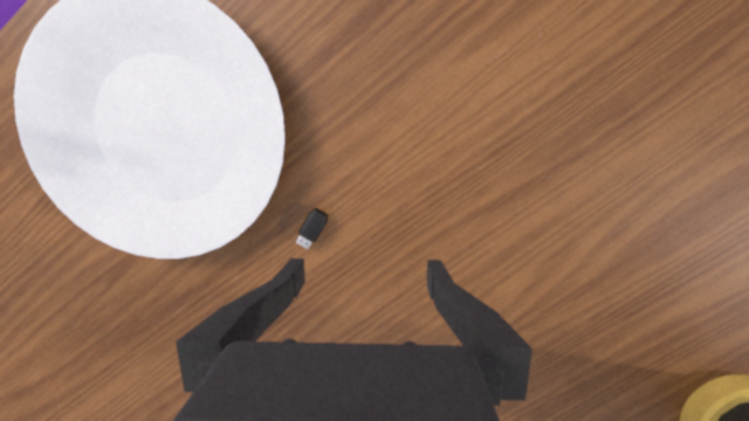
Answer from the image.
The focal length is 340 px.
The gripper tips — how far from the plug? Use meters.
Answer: 0.118
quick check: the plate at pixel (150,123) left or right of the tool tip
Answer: left
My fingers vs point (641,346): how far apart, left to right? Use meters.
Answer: 0.247 right
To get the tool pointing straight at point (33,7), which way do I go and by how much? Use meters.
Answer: 0.267 left, 0.162 up
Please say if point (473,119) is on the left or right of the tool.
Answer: right
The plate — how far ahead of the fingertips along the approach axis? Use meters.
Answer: 0.118
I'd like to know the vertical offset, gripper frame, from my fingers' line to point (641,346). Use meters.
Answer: 0.125 down
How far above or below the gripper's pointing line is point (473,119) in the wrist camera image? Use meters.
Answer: 0.076 up
